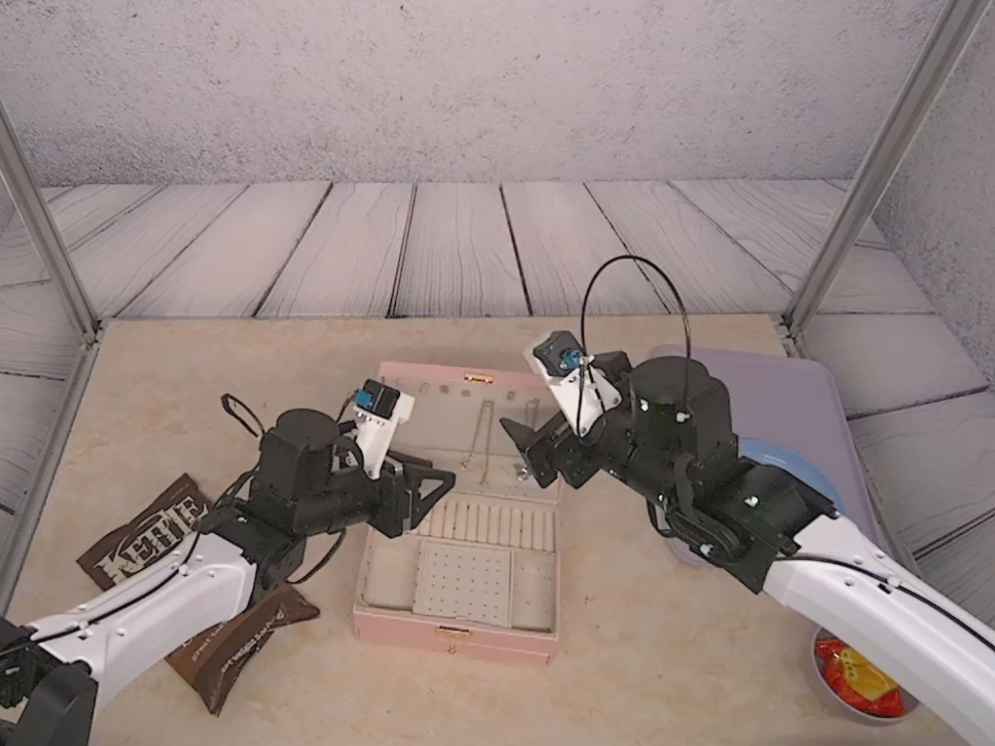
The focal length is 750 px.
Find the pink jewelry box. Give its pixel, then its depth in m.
(476, 571), 0.873 m
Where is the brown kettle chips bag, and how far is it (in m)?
(212, 664), 0.837 m
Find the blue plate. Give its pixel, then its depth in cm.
(800, 470), 101.8 cm
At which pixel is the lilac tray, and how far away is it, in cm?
(773, 397), 112.5 cm
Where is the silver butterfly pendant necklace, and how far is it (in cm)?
(487, 413), 87.5 cm
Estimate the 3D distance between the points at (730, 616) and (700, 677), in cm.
9.0
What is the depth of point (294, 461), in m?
0.634
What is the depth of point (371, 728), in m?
0.833
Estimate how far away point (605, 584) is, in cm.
93.5
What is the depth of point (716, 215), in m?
1.119
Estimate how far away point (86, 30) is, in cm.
91.6
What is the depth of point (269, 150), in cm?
104.1
